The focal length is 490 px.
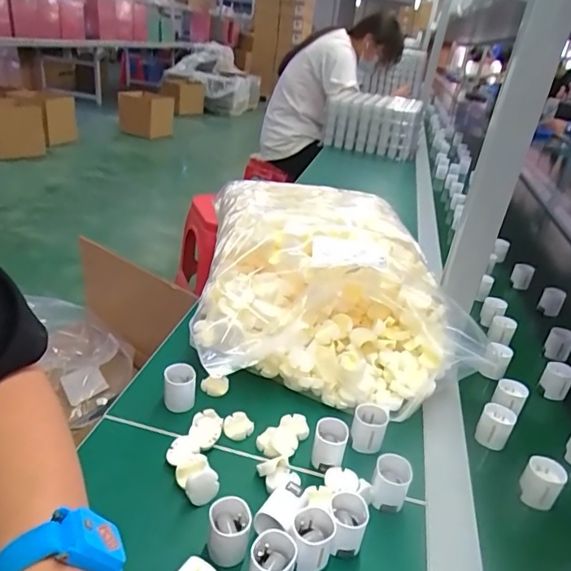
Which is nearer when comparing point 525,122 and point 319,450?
point 319,450

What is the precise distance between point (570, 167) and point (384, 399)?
255.5cm

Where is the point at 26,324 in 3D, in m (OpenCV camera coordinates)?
(-0.176, 0.026, 0.330)

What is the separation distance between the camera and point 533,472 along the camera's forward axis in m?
0.43

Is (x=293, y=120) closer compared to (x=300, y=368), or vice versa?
(x=300, y=368)

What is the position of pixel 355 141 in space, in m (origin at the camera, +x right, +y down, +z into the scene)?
(0.220, -0.456, 1.536)

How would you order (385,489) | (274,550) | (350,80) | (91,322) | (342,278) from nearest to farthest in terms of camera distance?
(274,550), (385,489), (342,278), (91,322), (350,80)

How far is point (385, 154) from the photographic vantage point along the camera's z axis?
5.124ft

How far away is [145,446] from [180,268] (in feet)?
4.98

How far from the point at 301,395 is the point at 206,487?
14.9 cm

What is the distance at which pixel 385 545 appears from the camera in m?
0.38

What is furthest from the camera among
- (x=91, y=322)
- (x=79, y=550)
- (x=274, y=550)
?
(x=91, y=322)

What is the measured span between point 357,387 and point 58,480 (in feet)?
0.93

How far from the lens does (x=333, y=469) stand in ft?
1.36

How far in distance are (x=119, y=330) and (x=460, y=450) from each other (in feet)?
2.79

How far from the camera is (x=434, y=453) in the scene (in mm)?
476

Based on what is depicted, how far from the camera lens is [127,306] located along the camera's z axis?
3.489 feet

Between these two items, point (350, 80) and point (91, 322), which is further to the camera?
point (350, 80)

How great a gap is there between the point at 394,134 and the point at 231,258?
1.18m

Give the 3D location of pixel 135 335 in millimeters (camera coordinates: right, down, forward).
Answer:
(-340, 113, 1101)

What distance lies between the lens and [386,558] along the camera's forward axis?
14.40 inches

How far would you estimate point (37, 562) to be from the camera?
216mm

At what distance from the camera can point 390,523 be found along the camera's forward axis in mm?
394
